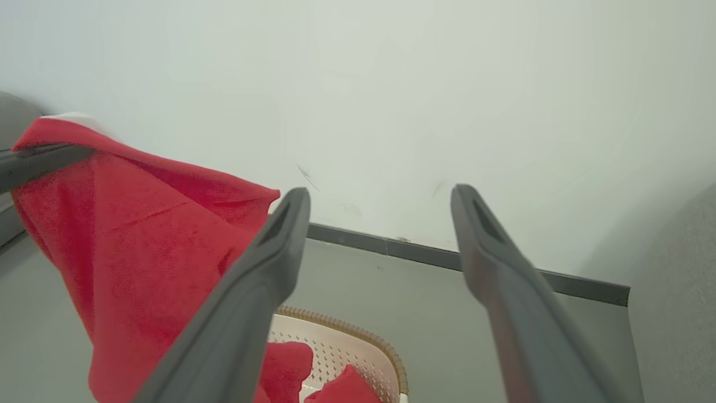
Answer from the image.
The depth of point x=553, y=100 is 42 cm.
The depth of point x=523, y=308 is 7 cm.
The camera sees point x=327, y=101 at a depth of 55 cm.
